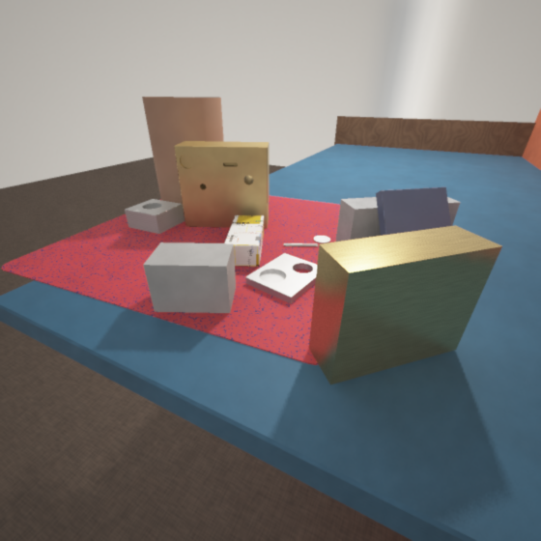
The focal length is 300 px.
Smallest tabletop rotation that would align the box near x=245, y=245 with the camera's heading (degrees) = 2
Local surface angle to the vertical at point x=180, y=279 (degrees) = 0
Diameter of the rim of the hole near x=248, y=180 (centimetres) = 1.4
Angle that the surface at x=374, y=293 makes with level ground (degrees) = 90
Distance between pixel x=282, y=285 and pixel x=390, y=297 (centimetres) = 14.1
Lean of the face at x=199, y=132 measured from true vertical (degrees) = 0
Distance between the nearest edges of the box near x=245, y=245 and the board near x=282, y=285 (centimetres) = 1.2
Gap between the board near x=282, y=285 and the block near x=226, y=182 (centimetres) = 10.5
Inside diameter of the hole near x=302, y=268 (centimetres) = 2.5
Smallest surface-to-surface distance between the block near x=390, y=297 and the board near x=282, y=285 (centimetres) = 6.1
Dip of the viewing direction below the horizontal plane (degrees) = 30
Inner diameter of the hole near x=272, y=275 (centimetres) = 3.1
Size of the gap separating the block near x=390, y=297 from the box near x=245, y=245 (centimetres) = 14.4
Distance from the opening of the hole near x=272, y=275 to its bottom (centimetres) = 0.5
